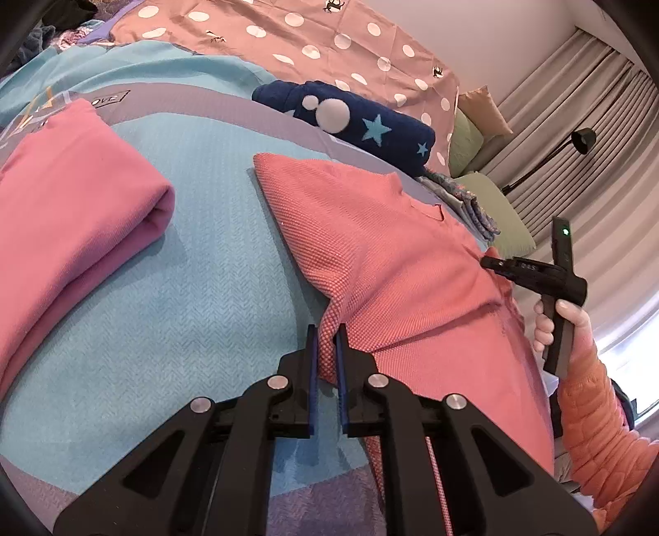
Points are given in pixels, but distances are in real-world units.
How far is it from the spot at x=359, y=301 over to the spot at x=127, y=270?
Roughly 11.4 cm.
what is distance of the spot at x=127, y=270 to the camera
I'd say 8.1 cm.
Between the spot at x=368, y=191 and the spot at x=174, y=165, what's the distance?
I'd say 16.5 cm.
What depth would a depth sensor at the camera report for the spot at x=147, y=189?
That's 7.9 cm.
